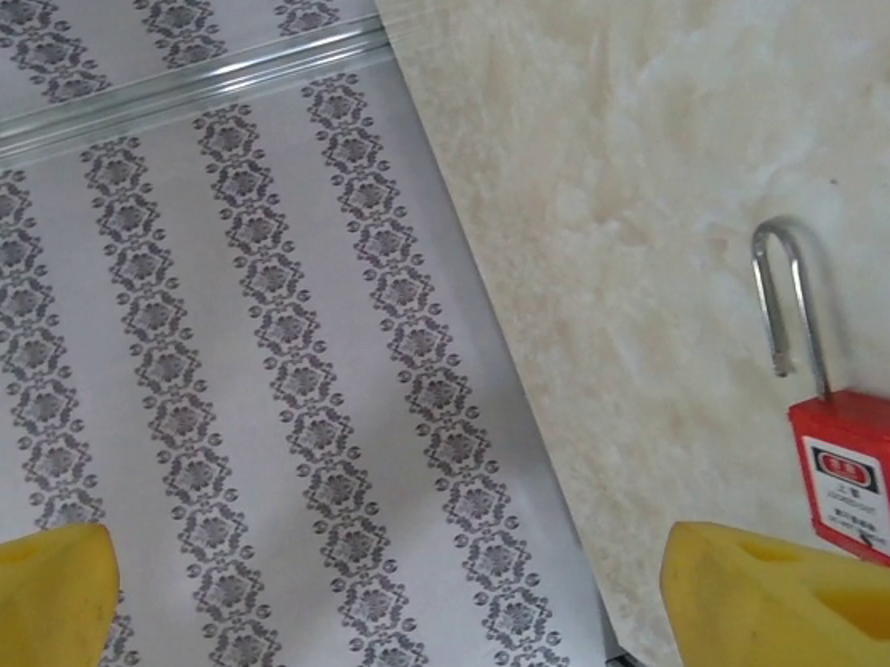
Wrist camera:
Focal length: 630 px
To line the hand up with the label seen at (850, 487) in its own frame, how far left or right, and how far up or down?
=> right by 5.4 in / down by 2.0 in
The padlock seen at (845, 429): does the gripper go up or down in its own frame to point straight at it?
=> down
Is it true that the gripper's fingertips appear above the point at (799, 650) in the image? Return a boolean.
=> true
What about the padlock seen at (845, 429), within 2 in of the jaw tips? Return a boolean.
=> false
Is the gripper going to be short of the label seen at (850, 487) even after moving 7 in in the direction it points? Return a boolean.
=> false
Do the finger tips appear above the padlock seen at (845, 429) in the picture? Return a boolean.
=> false
